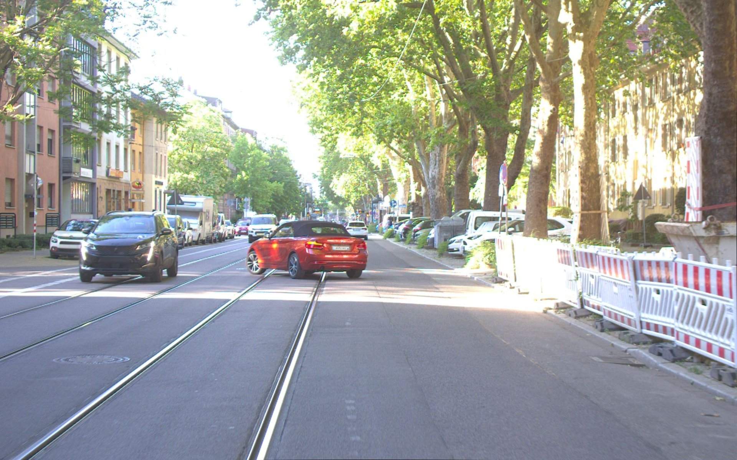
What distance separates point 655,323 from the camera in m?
16.3

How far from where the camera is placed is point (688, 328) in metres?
14.4

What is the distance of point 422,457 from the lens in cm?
832

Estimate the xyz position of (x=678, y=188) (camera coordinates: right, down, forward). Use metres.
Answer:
(17.26, -2.00, 72.67)

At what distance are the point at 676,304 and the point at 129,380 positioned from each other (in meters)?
6.55

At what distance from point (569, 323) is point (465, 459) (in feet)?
40.2

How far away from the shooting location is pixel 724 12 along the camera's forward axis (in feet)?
61.9

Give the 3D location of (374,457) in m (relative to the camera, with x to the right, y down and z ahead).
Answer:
(0.06, 1.45, 8.29)

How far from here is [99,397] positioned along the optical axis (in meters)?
11.1

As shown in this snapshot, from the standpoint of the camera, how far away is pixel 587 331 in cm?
1894

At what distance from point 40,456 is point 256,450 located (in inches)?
54.0

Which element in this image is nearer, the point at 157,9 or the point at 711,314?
the point at 711,314

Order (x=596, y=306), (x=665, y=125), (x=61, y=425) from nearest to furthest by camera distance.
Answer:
1. (x=61, y=425)
2. (x=596, y=306)
3. (x=665, y=125)

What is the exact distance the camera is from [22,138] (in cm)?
6239

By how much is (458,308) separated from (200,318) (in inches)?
197

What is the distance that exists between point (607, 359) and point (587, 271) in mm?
5484

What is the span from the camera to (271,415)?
10.1 metres

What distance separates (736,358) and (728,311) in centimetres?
48

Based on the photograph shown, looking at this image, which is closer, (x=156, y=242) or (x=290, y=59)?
(x=156, y=242)

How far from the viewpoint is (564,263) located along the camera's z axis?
2331 centimetres

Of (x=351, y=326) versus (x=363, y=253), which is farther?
(x=363, y=253)

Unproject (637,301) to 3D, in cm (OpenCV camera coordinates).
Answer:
(346, 97, 1678)

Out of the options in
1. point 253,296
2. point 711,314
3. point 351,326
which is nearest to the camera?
point 711,314
